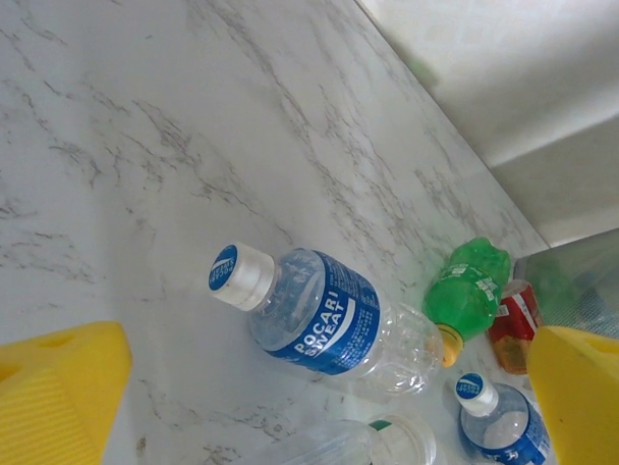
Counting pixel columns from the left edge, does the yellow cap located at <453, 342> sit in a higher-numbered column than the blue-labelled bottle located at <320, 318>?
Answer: Yes
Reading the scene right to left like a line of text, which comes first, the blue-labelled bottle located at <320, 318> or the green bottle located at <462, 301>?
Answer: The green bottle
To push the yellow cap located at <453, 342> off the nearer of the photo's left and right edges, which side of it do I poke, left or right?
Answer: Left
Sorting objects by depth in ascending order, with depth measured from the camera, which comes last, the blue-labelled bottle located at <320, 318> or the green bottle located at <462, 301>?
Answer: The green bottle
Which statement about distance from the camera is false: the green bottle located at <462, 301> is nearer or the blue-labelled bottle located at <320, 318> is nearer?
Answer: The green bottle is nearer
